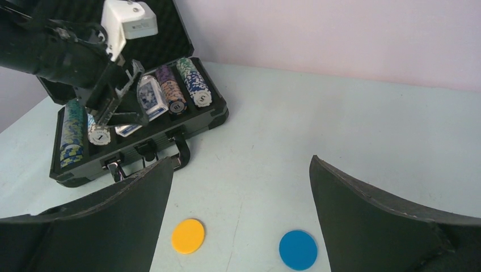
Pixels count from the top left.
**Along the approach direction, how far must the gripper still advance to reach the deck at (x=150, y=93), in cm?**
approximately 23.6 centimeters

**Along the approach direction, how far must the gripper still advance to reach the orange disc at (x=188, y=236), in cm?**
approximately 3.1 centimeters

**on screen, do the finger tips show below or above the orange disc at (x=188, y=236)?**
above

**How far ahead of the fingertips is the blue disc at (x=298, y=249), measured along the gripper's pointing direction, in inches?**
approximately 0.2 inches

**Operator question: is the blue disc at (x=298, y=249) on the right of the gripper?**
yes

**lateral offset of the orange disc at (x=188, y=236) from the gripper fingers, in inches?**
left: 3.1 inches

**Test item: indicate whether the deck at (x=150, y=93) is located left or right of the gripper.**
left

